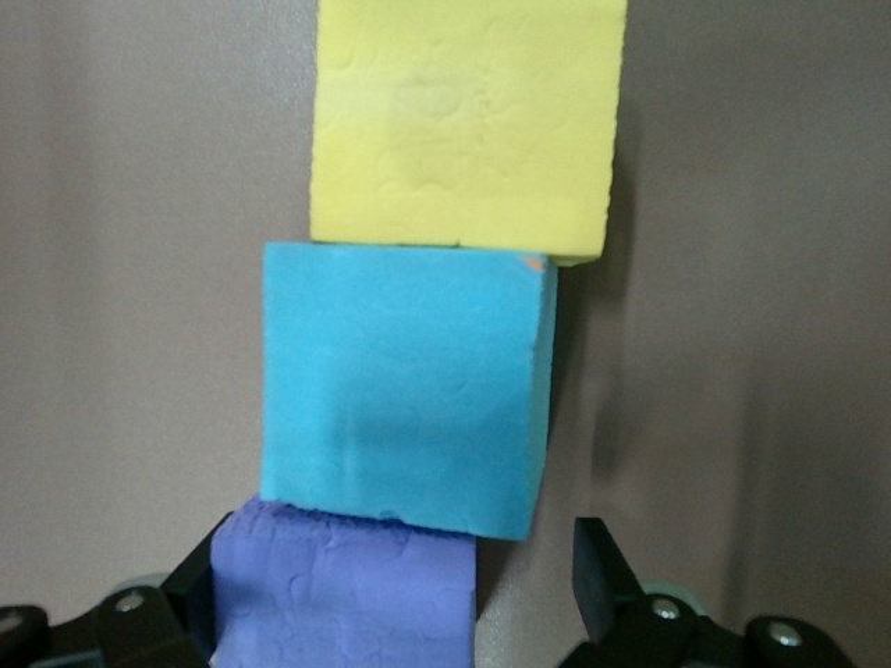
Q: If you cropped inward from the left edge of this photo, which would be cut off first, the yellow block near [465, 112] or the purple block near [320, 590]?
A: The purple block
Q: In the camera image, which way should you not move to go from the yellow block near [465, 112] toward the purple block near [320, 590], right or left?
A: Right
